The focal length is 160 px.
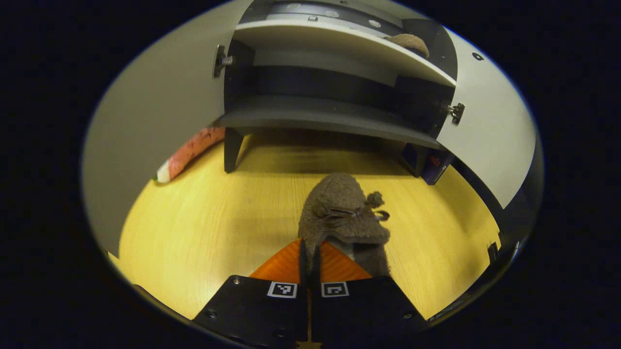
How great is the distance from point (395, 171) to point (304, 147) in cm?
24.0

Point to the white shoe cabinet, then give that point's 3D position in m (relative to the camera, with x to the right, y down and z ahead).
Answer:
(320,114), at (0.019, -0.128, 0.253)

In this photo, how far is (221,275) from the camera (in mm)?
124

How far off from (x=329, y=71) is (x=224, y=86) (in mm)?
365

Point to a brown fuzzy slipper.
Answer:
[342,213]

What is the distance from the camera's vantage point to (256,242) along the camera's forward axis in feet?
0.567

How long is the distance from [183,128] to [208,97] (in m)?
0.064

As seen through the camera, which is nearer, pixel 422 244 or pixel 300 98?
pixel 422 244

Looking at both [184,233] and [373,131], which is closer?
[184,233]

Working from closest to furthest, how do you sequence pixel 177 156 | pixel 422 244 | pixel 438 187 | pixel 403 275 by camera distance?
pixel 403 275, pixel 422 244, pixel 177 156, pixel 438 187

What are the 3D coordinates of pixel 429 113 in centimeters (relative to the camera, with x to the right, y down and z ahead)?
(31.3, -19.1, 28.1)

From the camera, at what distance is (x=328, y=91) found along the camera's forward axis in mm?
430

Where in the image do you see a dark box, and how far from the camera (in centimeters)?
(434, 167), 30.6 centimeters

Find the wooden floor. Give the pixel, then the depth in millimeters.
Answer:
[208, 228], 171 millimeters

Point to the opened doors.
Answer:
[490,131]

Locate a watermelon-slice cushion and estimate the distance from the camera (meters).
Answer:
[187, 152], 0.235 meters

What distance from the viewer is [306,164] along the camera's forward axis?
0.319 meters

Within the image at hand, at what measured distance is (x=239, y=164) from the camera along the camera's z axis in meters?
0.287

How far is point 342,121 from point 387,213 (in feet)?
0.636

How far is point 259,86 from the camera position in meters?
0.387

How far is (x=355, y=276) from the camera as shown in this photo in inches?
3.18

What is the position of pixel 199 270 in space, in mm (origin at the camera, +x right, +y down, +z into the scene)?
(-134, 127, 119)

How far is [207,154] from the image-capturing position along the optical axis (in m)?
0.297
